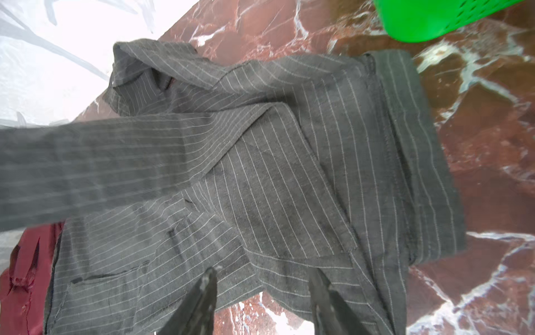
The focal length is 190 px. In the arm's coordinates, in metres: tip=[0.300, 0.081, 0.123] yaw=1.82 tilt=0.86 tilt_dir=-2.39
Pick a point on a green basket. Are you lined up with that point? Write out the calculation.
Green basket: at (415, 20)
Going straight down, the gripper lands at: (306, 251)
Gap right in the picture ~ 0.104 m
Gap up in the picture ~ 0.171 m
Picture right, in the arm's axes = (cos(yaw), sin(yaw)) = (cos(1.82), sin(1.82)) = (-0.247, 0.969)
Picture up, in the arm's axes = (-sin(yaw), cos(yaw)) = (-0.969, -0.247)
Move = gap right * picture right + gap up * picture up = 0.104 * (-0.247, 0.969) + 0.171 * (-0.969, -0.247) = (-0.191, 0.059) m
Goal = tip + move = (0.300, 0.081) + (-0.191, 0.059) = (0.109, 0.140) m
Distance to move = sqrt((-0.191)**2 + 0.059**2) = 0.200 m
Lined up (within 0.02 m)? 0.200 >= 0.02, so no
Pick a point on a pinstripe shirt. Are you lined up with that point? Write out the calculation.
Pinstripe shirt: at (260, 169)
Going straight down, the gripper lands at: (306, 251)
Gap right in the picture ~ -0.046 m
Gap up in the picture ~ 0.077 m
Picture right, in the arm's axes = (cos(yaw), sin(yaw)) = (cos(1.82), sin(1.82)) = (-0.247, 0.969)
Picture up, in the arm's axes = (-sin(yaw), cos(yaw)) = (-0.969, -0.247)
Move = gap right * picture right + gap up * picture up = -0.046 * (-0.247, 0.969) + 0.077 * (-0.969, -0.247) = (-0.063, -0.064) m
Goal = tip + move = (0.300, 0.081) + (-0.063, -0.064) = (0.237, 0.017) m
Distance to move = sqrt((-0.063)**2 + (-0.064)**2) = 0.090 m
Lined up (within 0.02 m)? 0.090 >= 0.02, so no
